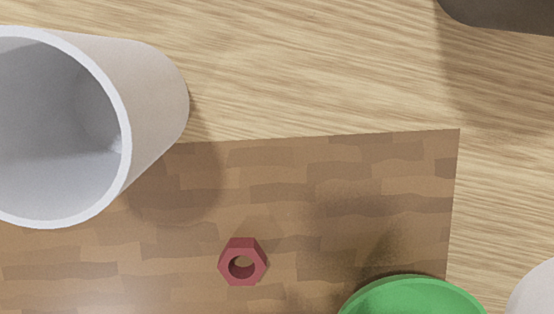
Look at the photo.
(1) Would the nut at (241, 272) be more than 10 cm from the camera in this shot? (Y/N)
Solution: Y
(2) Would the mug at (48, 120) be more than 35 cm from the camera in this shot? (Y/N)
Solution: N
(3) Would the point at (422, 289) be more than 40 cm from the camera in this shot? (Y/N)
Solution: N
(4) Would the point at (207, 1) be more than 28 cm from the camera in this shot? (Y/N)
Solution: N
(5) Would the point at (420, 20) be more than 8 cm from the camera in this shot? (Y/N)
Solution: Y
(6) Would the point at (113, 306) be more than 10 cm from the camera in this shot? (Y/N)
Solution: Y
